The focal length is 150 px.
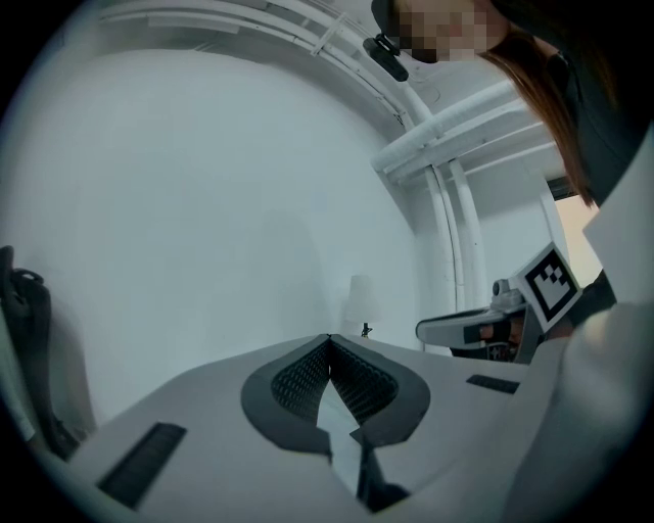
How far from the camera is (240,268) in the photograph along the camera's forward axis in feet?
1.522

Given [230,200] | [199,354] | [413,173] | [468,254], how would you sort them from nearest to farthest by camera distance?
[199,354]
[230,200]
[468,254]
[413,173]

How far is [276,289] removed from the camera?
0.522 meters

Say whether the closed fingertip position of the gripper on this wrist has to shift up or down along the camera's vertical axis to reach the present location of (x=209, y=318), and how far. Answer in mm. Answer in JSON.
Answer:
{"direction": "down", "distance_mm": 121}

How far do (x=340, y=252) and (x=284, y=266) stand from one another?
0.276m

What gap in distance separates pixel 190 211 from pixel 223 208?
10.8 cm

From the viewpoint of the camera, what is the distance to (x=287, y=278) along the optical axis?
552 mm

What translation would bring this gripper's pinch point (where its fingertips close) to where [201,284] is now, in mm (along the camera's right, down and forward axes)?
(-386, 18, 278)

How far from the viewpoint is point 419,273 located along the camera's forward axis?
1.164m

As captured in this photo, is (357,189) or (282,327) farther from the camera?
(357,189)

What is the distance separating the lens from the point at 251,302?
46.8 centimetres

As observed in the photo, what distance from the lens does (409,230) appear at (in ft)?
3.819

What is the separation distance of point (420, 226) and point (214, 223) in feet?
4.642

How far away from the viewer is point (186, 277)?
36.4 centimetres

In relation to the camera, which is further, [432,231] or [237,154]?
[432,231]

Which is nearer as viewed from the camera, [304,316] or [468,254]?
[304,316]

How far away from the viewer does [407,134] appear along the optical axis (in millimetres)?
768

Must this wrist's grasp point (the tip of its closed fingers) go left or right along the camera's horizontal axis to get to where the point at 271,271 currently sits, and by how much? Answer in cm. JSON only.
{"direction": "left", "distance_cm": 20.4}

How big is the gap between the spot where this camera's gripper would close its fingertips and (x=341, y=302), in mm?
584

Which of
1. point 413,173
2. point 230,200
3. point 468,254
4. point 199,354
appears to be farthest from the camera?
point 413,173

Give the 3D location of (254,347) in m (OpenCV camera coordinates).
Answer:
(-0.241, 0.291, 0.448)

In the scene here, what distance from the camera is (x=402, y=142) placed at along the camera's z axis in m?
0.812

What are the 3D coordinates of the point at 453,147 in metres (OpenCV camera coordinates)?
(0.817, -0.737, 0.695)

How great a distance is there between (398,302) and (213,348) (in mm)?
986

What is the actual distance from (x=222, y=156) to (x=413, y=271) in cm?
134.6

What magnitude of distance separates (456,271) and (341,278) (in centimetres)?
70.8

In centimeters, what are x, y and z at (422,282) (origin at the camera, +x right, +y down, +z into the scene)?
(77.9, 17.6, 113.7)
